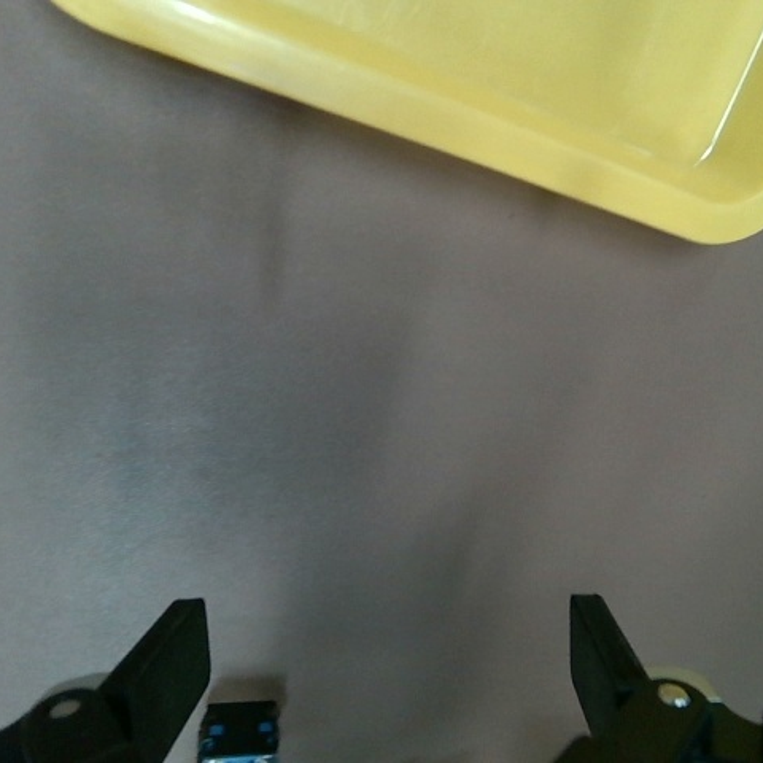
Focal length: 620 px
yellow tray visible = true
